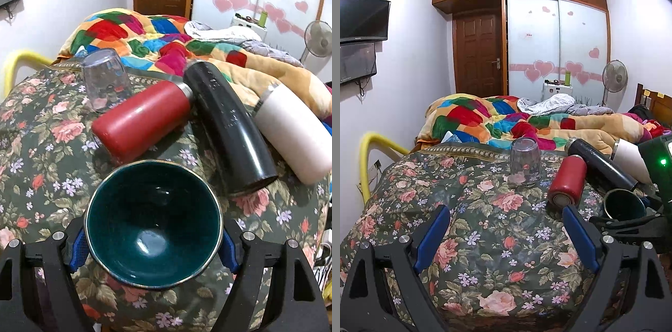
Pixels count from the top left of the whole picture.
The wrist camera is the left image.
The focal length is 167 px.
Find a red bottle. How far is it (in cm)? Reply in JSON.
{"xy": [142, 121], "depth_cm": 16.2}
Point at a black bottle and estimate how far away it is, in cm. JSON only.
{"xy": [230, 133], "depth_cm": 15.0}
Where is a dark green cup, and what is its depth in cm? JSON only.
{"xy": [154, 224], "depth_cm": 12.1}
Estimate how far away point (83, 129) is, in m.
0.230
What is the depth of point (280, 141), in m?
0.170
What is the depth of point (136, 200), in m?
0.114
